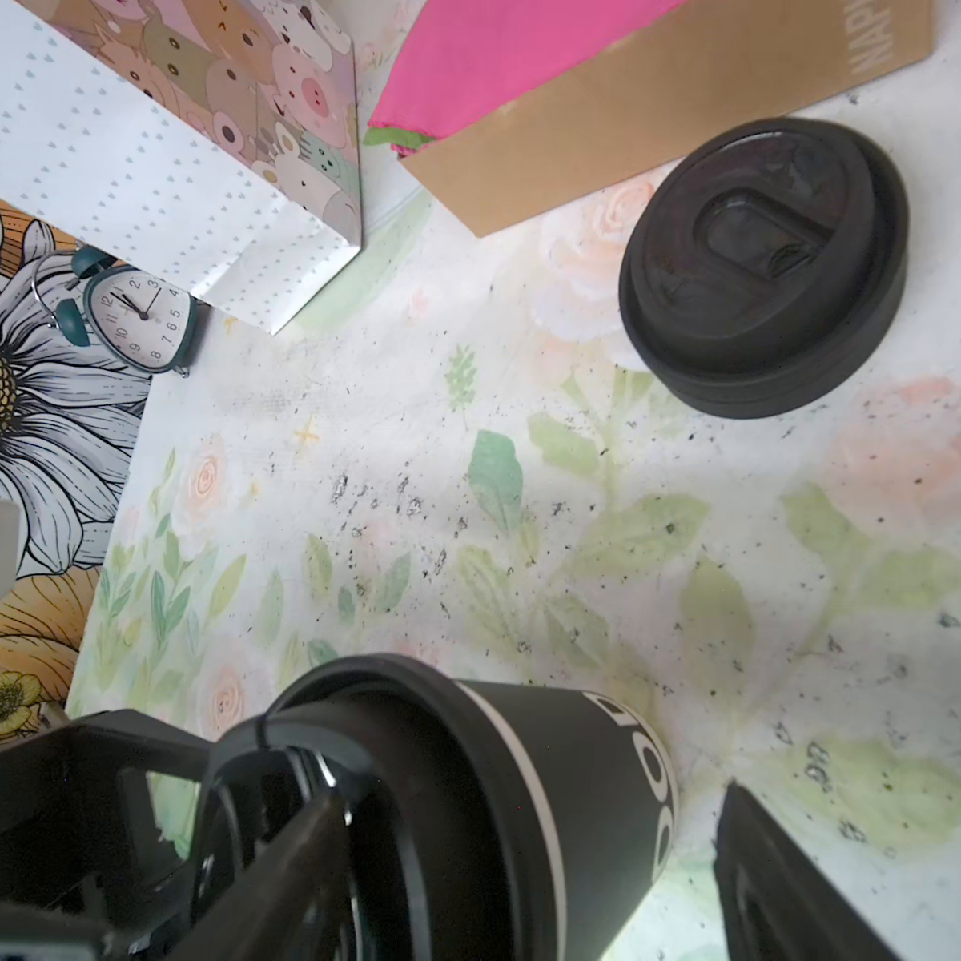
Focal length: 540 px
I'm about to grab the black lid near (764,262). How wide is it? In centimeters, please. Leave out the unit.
8.4
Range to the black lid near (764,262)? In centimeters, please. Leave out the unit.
16.6
